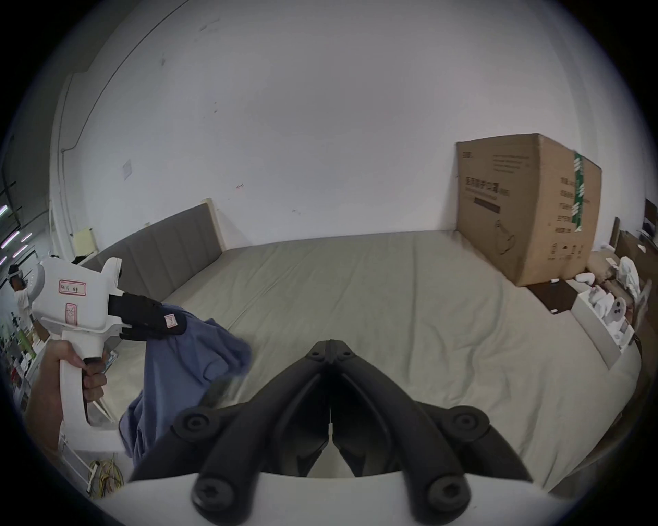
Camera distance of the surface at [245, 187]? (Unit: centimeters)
Roughly 106 centimeters.
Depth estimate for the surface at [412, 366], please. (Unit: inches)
13 inches.
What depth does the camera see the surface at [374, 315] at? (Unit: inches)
19 inches, roughly.
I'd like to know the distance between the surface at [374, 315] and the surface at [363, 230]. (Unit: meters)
Roughly 0.68 meters in a straight line.
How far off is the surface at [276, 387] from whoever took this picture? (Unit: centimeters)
Depth: 7 centimeters.
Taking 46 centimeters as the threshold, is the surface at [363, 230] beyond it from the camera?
yes
